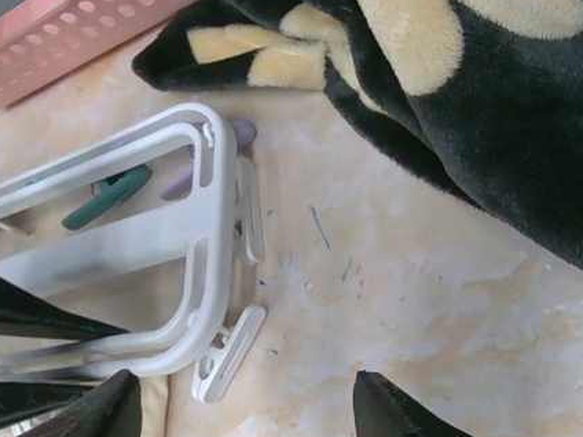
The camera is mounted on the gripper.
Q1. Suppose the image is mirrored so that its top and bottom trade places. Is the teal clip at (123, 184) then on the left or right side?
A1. Left.

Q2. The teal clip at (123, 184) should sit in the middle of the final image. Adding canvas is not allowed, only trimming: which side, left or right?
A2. Right.

